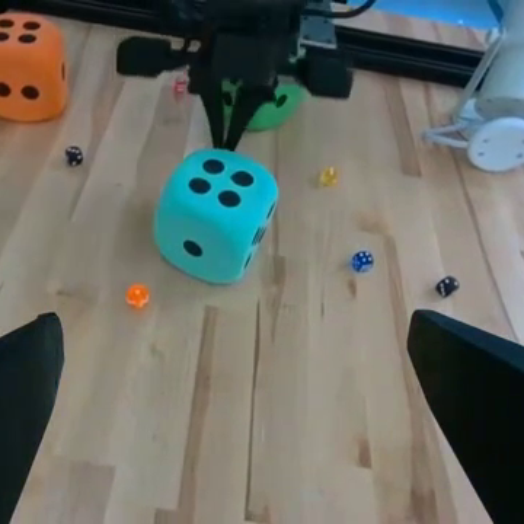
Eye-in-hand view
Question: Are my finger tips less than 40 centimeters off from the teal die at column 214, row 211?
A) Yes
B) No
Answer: A

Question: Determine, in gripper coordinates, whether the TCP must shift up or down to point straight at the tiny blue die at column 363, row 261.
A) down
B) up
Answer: A

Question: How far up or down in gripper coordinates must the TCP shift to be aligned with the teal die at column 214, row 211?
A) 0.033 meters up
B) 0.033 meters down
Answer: B

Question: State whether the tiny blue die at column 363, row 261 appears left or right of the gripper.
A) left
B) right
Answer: B

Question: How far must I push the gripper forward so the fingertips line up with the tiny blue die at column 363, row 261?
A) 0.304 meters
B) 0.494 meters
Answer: A

